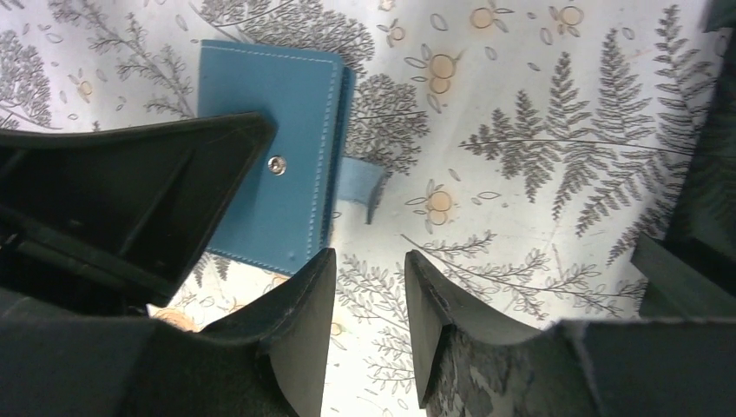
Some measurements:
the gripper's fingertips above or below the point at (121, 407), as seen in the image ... above
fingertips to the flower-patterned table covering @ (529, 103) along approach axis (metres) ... 0.054
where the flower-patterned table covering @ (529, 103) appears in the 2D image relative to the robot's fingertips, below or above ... above
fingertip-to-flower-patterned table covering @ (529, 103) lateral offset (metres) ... 0.067 right
